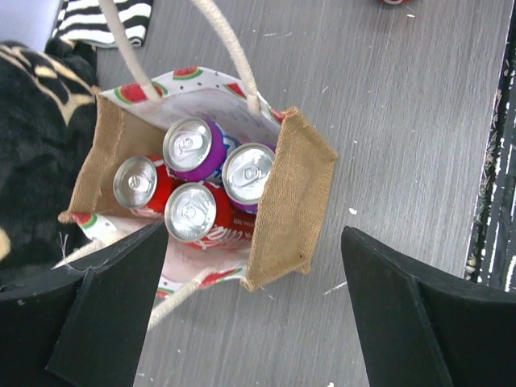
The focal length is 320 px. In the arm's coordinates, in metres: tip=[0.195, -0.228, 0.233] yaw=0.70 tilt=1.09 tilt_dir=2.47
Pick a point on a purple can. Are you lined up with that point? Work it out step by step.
Purple can: at (197, 147)
Where the gripper would land if lowered vertically: (327, 241)
Gap right in the image ≈ -0.097 m
Gap up in the image ≈ 0.085 m
Image right, in the arm's axes = (cos(yaw), sin(yaw)) = (cos(0.70), sin(0.70)) = (0.765, 0.644)
Image up, in the arm's axes = (-sin(yaw), cos(yaw)) = (-0.644, 0.765)
Move = gap right * image right + gap up * image up = -0.097 * (0.765, 0.644) + 0.085 * (-0.644, 0.765) = (-0.129, 0.003) m
Target = tip + move = (0.195, -0.228) + (-0.129, 0.003) = (0.066, -0.225) m
Distance to move = sqrt((-0.129)^2 + 0.003^2) = 0.129 m
Lined up (within 0.02 m)? 0.129 >= 0.02, so no
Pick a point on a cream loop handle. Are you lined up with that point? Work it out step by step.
Cream loop handle: at (131, 62)
Where the gripper would land if lowered vertically: (327, 241)
Gap right in the image ≈ -0.120 m
Gap up in the image ≈ 0.138 m
Image right, in the arm's axes = (cos(yaw), sin(yaw)) = (cos(0.70), sin(0.70)) = (0.765, 0.644)
Image up, in the arm's axes = (-sin(yaw), cos(yaw)) = (-0.644, 0.765)
Move = gap right * image right + gap up * image up = -0.120 * (0.765, 0.644) + 0.138 * (-0.644, 0.765) = (-0.181, 0.028) m
Target = tip + move = (0.195, -0.228) + (-0.181, 0.028) = (0.014, -0.200) m
Distance to move = sqrt((-0.181)^2 + 0.028^2) = 0.183 m
Lined up (within 0.02 m)? 0.183 >= 0.02, so no
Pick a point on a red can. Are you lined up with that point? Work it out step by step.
Red can: at (201, 218)
Where the gripper would land if lowered vertically: (327, 241)
Gap right in the image ≈ -0.089 m
Gap up in the image ≈ 0.019 m
Image right, in the arm's axes = (cos(yaw), sin(yaw)) = (cos(0.70), sin(0.70)) = (0.765, 0.644)
Image up, in the arm's axes = (-sin(yaw), cos(yaw)) = (-0.644, 0.765)
Move = gap right * image right + gap up * image up = -0.089 * (0.765, 0.644) + 0.019 * (-0.644, 0.765) = (-0.080, -0.043) m
Target = tip + move = (0.195, -0.228) + (-0.080, -0.043) = (0.115, -0.271) m
Distance to move = sqrt((-0.080)^2 + (-0.043)^2) = 0.091 m
Lined up (within 0.02 m)? 0.091 >= 0.02, so no
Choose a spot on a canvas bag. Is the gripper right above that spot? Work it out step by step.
Canvas bag: at (294, 199)
Where the gripper would land if lowered vertically: (327, 241)
Gap right in the image ≈ -0.011 m
Gap up in the image ≈ 0.035 m
Image right, in the arm's axes = (cos(yaw), sin(yaw)) = (cos(0.70), sin(0.70)) = (0.765, 0.644)
Image up, in the arm's axes = (-sin(yaw), cos(yaw)) = (-0.644, 0.765)
Move = gap right * image right + gap up * image up = -0.011 * (0.765, 0.644) + 0.035 * (-0.644, 0.765) = (-0.031, 0.020) m
Target = tip + move = (0.195, -0.228) + (-0.031, 0.020) = (0.164, -0.208) m
Distance to move = sqrt((-0.031)^2 + 0.020^2) = 0.037 m
Lined up (within 0.02 m)? 0.037 >= 0.02, so no
